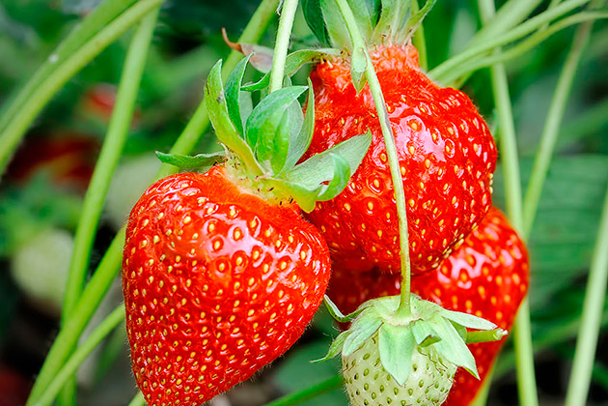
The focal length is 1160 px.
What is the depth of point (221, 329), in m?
0.18
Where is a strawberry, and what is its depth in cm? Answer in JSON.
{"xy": [230, 249], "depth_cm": 17.8}
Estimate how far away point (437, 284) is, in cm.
21.6
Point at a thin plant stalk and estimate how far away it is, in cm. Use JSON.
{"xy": [104, 173], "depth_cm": 22.6}
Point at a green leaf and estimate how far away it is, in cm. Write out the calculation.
Pixel: (223, 115)
Edge pixels: (208, 74), (245, 162)
Size in the image = sqrt((245 - 208)^2 + (162 - 74)^2) = 95 px
True size: about 1.4 cm
Distance from the camera = focal length * true size / size in the image = 1160 * 1.4 / 95 = 17.1 cm
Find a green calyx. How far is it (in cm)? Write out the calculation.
Pixel: (273, 141)
Edge pixels: (206, 101), (346, 184)
Size in the image = sqrt((346 - 206)^2 + (184 - 101)^2) = 163 px
True size: about 2.5 cm
Distance from the camera = focal length * true size / size in the image = 1160 * 2.5 / 163 = 17.8 cm
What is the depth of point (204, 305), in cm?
18.1
